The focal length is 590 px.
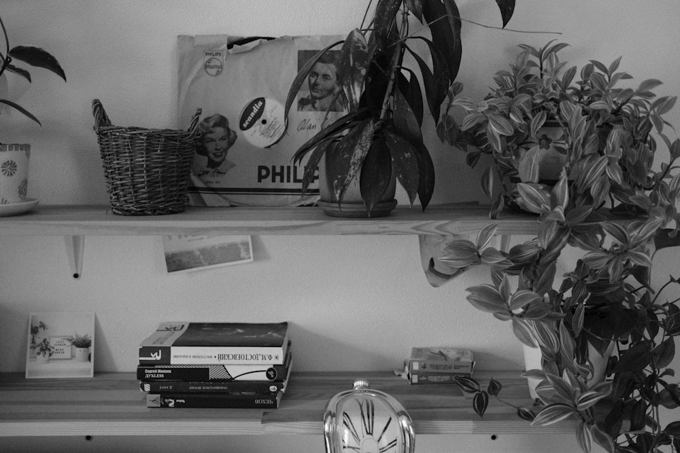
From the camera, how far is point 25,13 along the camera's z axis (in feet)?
4.22

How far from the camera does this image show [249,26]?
4.25ft

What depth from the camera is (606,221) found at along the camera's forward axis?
3.32 feet

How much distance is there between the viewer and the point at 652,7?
4.29 feet

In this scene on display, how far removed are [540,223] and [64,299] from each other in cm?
105

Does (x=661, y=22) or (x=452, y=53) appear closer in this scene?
(x=452, y=53)

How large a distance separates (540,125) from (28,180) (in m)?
1.02

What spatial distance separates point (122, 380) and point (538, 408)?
90 cm

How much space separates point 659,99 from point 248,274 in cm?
92

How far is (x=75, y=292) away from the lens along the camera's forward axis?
1355 millimetres

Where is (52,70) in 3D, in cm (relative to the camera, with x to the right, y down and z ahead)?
(-56, -30, 114)

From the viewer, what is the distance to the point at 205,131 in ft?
4.26

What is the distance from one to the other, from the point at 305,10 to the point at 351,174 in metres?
0.49

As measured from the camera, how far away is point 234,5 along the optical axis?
1289mm

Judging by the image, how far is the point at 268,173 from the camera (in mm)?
1312

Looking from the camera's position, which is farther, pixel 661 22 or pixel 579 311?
pixel 661 22

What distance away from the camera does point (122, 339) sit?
1.37 metres

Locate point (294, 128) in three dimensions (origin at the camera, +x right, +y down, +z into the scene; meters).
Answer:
(-0.10, -0.22, 1.30)

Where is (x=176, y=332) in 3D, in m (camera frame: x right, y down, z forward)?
(-0.35, 0.23, 1.28)

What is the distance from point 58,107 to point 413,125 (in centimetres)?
81

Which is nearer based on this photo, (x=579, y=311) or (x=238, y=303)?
(x=579, y=311)
